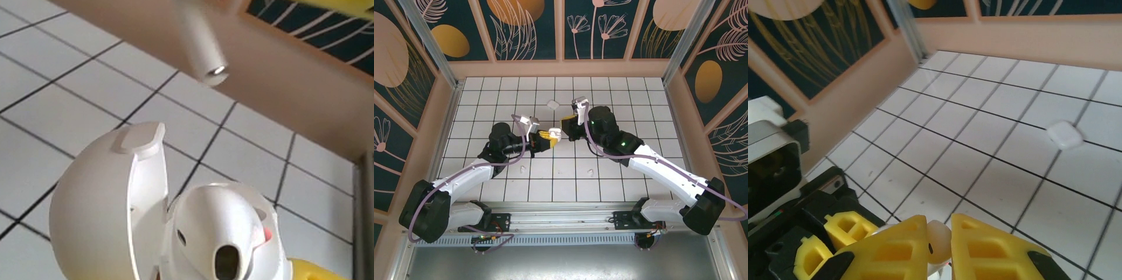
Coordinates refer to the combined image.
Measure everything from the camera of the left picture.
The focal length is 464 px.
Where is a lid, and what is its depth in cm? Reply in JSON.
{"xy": [103, 219], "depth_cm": 6.5}
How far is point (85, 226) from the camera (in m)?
0.065
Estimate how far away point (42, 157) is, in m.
0.442
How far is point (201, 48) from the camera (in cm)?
9.3
